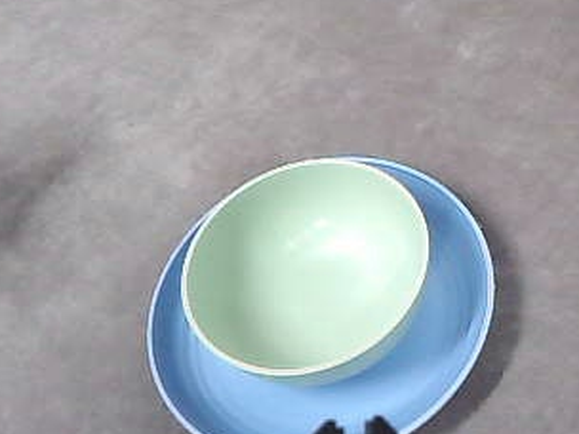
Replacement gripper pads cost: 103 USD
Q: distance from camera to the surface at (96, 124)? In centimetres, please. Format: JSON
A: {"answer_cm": 64.6}
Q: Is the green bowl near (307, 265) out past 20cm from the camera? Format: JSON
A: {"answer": true}
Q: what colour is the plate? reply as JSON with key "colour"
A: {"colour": "blue"}
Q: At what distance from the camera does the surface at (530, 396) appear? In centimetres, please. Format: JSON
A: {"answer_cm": 43.2}
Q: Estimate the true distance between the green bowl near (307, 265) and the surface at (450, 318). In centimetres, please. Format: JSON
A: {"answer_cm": 9.1}
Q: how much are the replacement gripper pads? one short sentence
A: The replacement gripper pads cost 103 USD.
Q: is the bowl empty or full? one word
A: Empty
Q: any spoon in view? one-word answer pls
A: No
